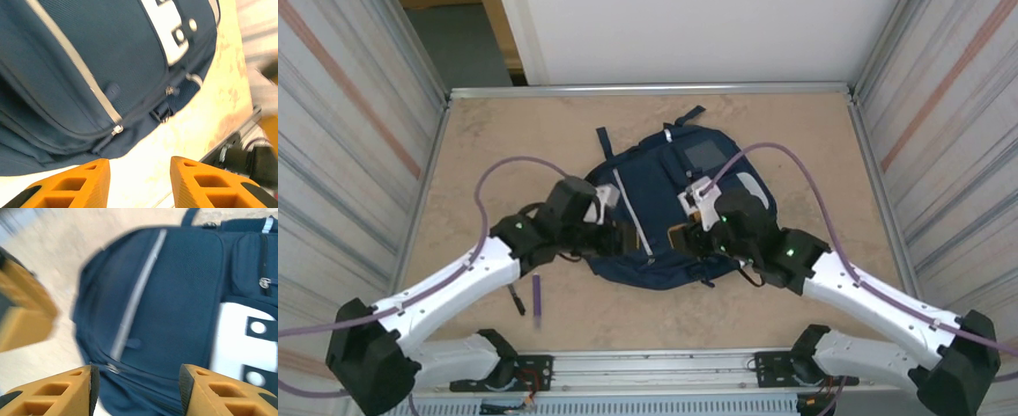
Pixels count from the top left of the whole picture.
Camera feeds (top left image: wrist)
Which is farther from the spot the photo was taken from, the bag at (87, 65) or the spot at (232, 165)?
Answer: spot at (232, 165)
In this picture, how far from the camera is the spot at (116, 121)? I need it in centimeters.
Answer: 17.8
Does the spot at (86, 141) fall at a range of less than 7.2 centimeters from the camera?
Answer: no
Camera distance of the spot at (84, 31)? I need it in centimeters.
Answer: 15.8
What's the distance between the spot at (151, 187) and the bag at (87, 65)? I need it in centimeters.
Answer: 24.6
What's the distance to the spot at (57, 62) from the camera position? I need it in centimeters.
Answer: 14.2
